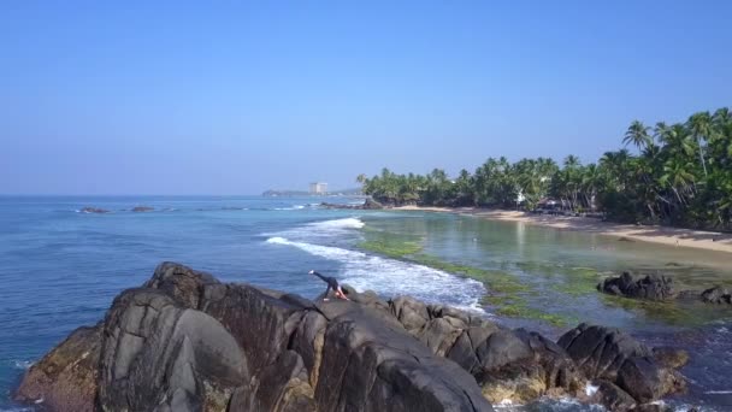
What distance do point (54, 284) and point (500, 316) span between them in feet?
90.4

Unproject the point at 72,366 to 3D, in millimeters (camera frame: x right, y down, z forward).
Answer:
(-9197, 5042, 18406)

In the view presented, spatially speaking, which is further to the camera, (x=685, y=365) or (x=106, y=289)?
(x=106, y=289)

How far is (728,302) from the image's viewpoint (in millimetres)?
32125

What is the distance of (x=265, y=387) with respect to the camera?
15.4 metres

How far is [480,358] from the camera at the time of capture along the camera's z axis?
19.2 metres

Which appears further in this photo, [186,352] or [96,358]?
[96,358]

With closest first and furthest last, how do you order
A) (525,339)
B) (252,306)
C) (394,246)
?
(252,306) → (525,339) → (394,246)

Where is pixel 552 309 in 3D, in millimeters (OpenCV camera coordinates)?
(9655, 5343, 30453)

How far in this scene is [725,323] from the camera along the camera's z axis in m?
27.8

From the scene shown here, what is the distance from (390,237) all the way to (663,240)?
3239cm

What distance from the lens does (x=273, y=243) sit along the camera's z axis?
210ft

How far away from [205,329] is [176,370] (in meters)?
1.31

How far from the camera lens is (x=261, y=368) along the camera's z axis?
628 inches

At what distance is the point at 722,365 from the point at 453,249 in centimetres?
3789

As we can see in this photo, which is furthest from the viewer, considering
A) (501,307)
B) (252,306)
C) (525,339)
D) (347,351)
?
(501,307)

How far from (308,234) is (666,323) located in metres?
56.5

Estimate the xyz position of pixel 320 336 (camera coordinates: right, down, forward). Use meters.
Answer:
(-1.17, 3.38, 15.20)

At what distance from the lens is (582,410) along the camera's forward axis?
17594 mm

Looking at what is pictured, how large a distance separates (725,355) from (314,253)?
3736cm

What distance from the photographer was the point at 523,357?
19.3m

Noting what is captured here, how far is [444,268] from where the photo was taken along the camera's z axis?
45.4m

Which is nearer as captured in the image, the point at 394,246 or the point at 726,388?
the point at 726,388
